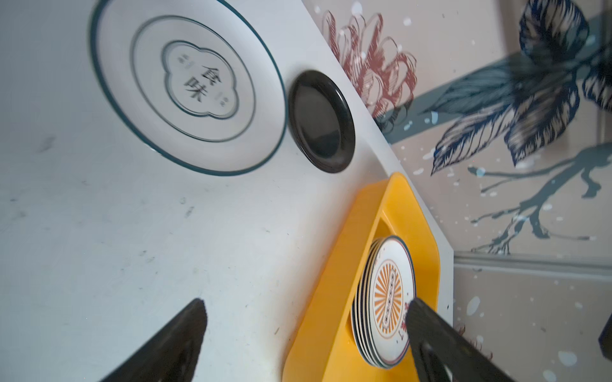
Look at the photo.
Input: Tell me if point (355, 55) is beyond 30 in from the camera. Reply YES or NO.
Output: NO
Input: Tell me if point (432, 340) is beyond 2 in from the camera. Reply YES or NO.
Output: YES
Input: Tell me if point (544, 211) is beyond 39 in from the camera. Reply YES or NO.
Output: NO
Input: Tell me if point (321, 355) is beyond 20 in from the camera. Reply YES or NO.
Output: NO
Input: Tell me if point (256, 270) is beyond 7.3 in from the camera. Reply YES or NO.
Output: YES
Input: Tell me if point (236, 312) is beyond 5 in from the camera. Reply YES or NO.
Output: YES
